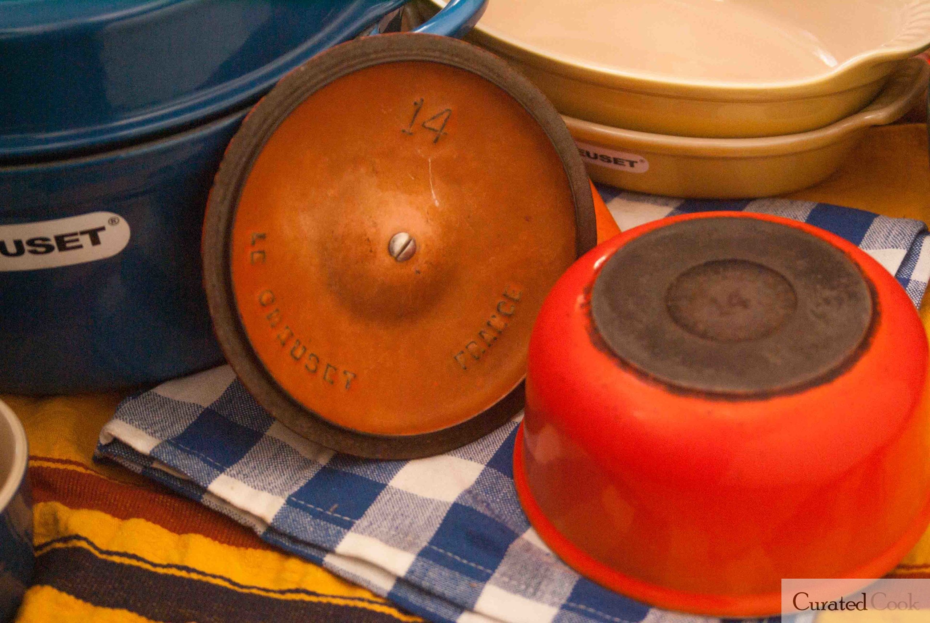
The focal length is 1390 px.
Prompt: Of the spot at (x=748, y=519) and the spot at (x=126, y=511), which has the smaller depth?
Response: The spot at (x=748, y=519).

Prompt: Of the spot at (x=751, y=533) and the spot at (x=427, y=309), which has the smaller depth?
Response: The spot at (x=751, y=533).

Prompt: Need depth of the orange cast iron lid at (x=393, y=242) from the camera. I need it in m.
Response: Approx. 0.481 metres.

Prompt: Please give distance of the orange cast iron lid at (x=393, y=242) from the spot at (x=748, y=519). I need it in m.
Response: Approx. 0.154 metres.

